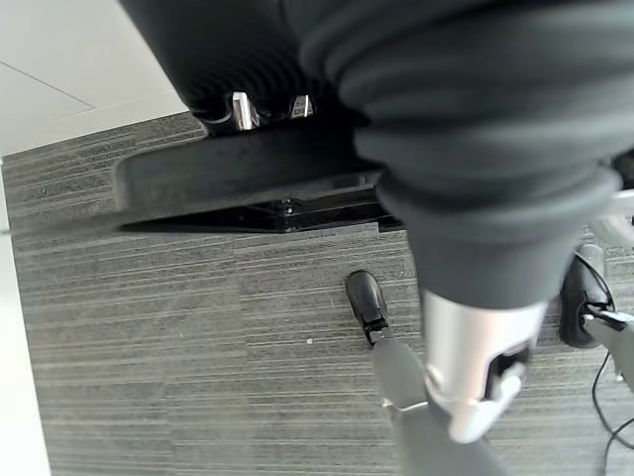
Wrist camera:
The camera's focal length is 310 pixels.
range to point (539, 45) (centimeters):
3.7
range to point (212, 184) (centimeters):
7.5
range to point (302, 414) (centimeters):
67.8
